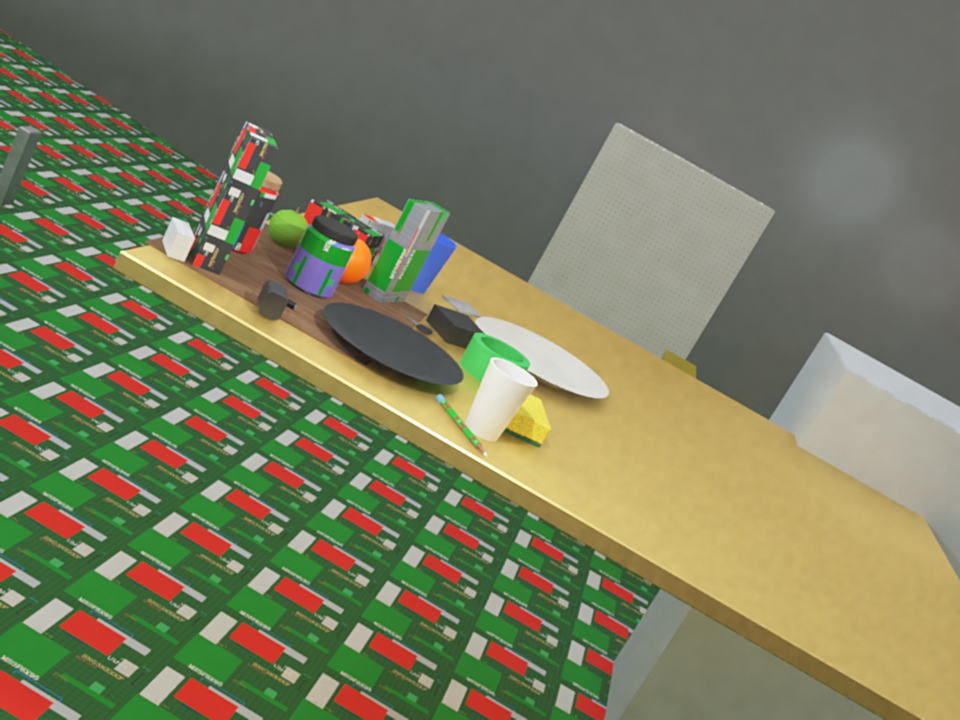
I want to know how far the spot at <258, 170> is from the plate at <546, 359>. Measure in m.

About 0.71m.

Could you check which is nearer to the camera, the tile at <462, 306> or the spot at <486, 383>?

Pretty sure it's the spot at <486, 383>.

How far back from the lens is the plate at <546, 359> in m?

It's roughly 2.02m from the lens.

how much further is the spot at <874, 136> than the spot at <506, 580> from the cam
Measure in m.

By about 1.21m.

Which is closest to the camera between the spot at <589, 360> and the spot at <580, 590>?

Looks like the spot at <589, 360>.

What's the camera depth reading for the spot at <481, 362> in m?

Around 1.72m.

depth from camera for the spot at <258, 170>
Measure in m.

1.51m, roughly.

